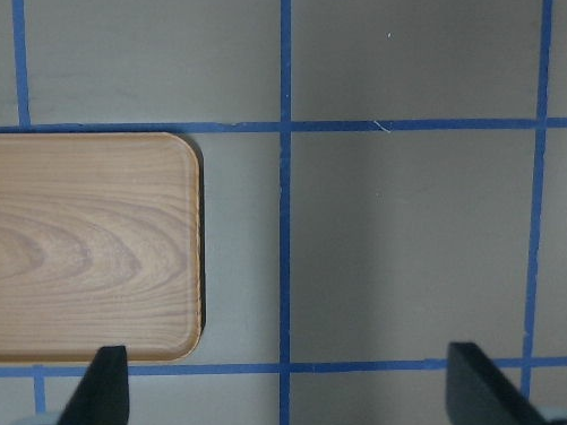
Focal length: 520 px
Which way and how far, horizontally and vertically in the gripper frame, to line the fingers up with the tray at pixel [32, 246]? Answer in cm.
21.6 left, 5.5 down

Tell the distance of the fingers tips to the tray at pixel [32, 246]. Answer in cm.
40.2

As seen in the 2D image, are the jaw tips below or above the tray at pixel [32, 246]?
below

